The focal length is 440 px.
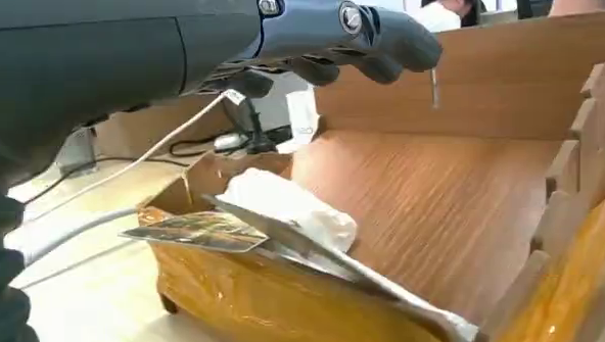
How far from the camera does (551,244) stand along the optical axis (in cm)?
12.5

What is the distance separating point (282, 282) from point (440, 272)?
0.225ft

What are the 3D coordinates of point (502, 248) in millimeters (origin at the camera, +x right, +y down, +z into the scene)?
(83, 32, 177)

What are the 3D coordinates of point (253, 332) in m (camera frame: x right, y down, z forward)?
(-0.021, 0.071, 0.192)

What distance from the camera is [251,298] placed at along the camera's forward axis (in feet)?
0.600

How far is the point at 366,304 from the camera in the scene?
0.421 ft

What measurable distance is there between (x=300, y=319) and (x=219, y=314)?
7.0 centimetres

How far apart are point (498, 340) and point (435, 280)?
0.074m

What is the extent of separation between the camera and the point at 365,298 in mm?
128

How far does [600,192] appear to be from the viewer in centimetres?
16.2

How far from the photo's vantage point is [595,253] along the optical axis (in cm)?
16.3

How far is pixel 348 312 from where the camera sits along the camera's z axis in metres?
0.137

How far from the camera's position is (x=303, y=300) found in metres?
0.153

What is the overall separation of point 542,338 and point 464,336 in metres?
0.041

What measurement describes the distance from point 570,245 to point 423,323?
0.065 metres

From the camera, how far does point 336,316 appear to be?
142 mm

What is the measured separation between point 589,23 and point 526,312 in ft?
0.481

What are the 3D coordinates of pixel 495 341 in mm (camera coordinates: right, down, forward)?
(47, 42, 103)
